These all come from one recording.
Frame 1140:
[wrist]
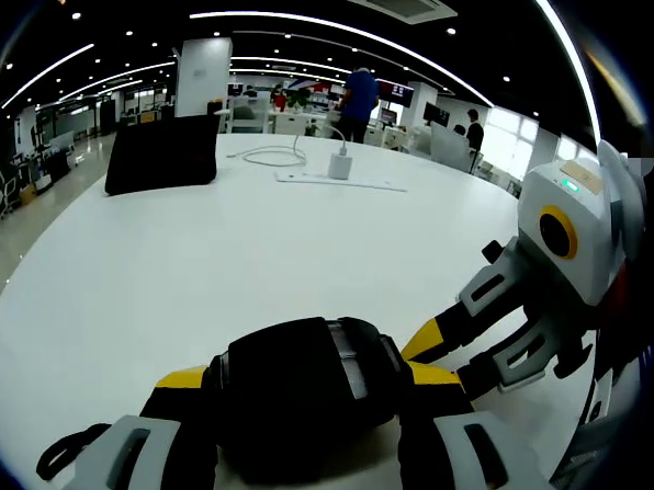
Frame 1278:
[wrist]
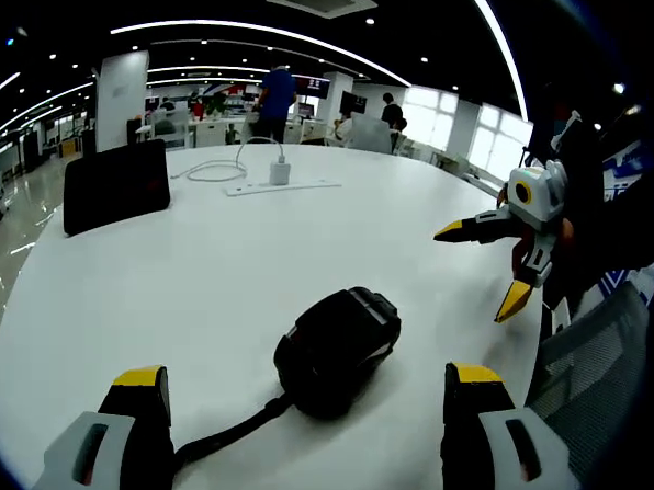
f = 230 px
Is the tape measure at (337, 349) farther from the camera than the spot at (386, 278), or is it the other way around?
the spot at (386, 278)
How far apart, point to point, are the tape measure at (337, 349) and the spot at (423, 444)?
122 millimetres
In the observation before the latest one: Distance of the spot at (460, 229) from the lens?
403 millimetres
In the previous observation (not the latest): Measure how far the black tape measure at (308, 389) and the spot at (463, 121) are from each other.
6981 millimetres
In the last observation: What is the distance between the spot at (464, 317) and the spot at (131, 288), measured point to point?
404 millimetres
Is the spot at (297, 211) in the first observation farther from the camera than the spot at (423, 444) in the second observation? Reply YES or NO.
YES
